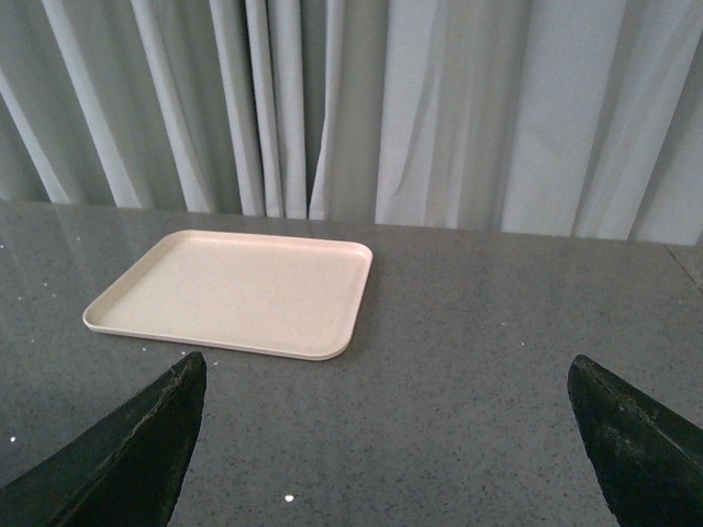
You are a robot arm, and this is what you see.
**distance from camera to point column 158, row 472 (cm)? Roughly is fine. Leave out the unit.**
8

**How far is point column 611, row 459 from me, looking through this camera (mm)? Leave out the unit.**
85

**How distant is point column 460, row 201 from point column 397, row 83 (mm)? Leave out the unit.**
190

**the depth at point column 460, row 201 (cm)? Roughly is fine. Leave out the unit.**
64

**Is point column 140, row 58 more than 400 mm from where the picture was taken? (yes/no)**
Yes.

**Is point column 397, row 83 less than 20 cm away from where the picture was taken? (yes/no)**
No.

